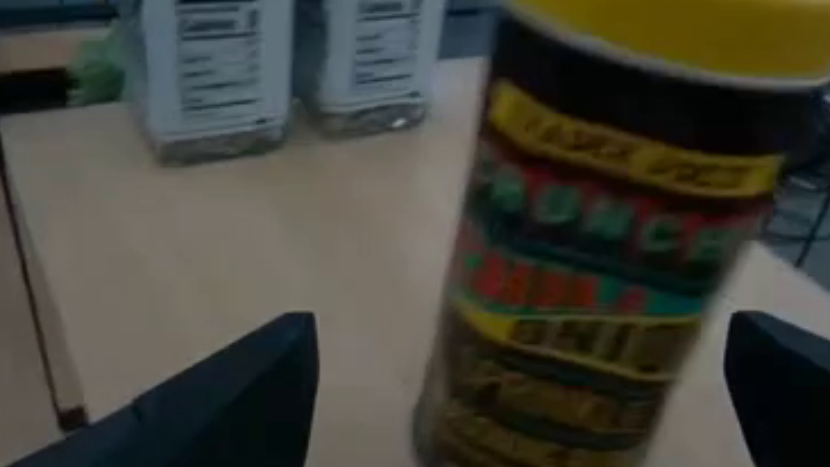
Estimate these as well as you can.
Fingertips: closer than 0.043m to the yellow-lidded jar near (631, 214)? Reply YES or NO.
YES

